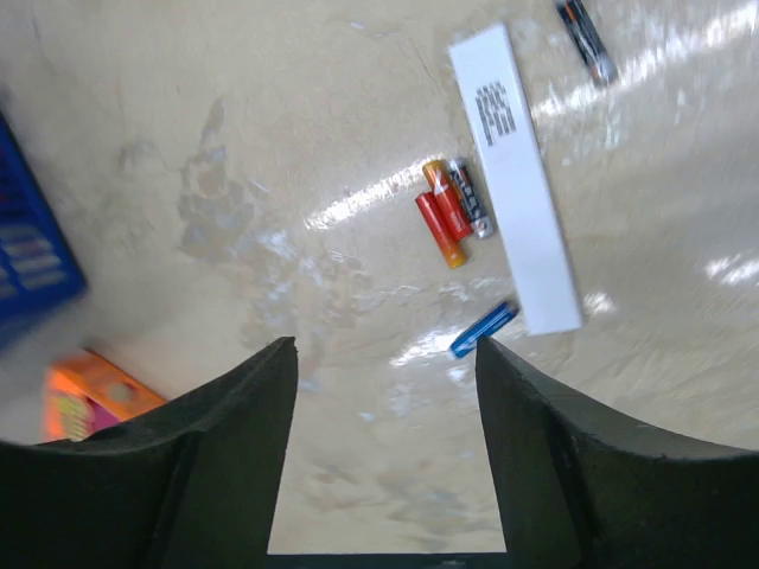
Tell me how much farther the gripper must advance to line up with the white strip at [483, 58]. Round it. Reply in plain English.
Around 6 inches to go.
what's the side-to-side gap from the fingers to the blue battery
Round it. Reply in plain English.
Roughly 2 inches right for the blue battery.
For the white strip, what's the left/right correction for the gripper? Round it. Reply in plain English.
Looks like 2 inches right.
